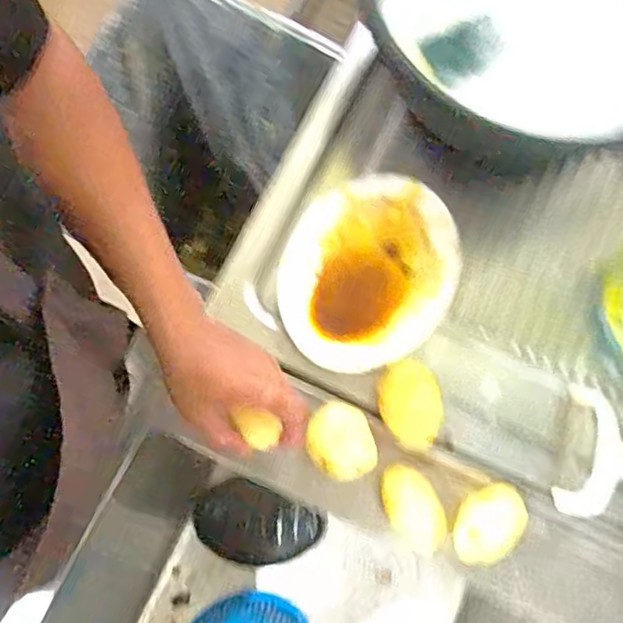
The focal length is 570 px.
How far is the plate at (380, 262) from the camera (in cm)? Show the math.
Edges: (368, 175), (368, 372)
Actual size ≈ 20.8 cm
Size in pixels = 372 - 175 = 197 px
Depth = focal length * actual size / size in pixels = 570 * 20.8 / 197 = 60.2 cm
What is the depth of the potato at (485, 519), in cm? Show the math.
Edges: (489, 484), (489, 565)
Actual size ≈ 7.5 cm
Size in pixels = 565 - 484 = 81 px
Depth = focal length * actual size / size in pixels = 570 * 7.5 / 81 = 52.8 cm
